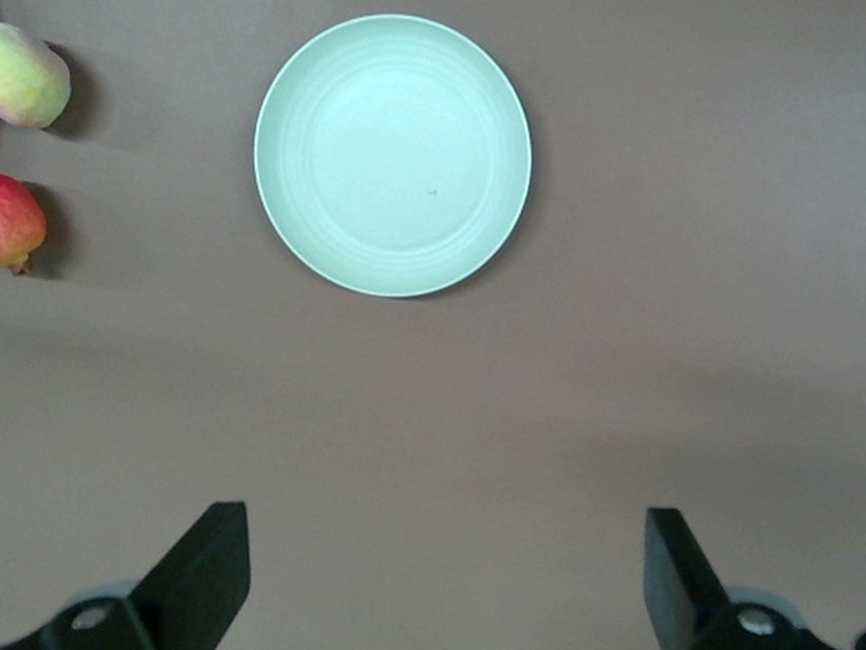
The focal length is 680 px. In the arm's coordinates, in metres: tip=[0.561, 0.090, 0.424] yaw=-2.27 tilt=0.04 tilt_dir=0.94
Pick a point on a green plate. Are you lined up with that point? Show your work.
Green plate: at (392, 152)
Going straight down, the gripper lands at: (500, 286)
Gap right in the picture ~ -0.088 m
Gap up in the picture ~ 0.115 m
Picture right, in the arm's axes = (cos(yaw), sin(yaw)) = (cos(-2.27), sin(-2.27)) = (-0.644, -0.765)
Picture up, in the arm's axes = (-sin(yaw), cos(yaw)) = (0.765, -0.644)
Move = gap right * picture right + gap up * picture up = -0.088 * (-0.644, -0.765) + 0.115 * (0.765, -0.644) = (0.145, -0.007) m
Goal = tip + move = (0.561, 0.090) + (0.145, -0.007) = (0.706, 0.083) m
Distance to move = sqrt(0.145**2 + (-0.007)**2) = 0.145 m
Lined up (within 0.02 m)? 0.145 >= 0.02, so no
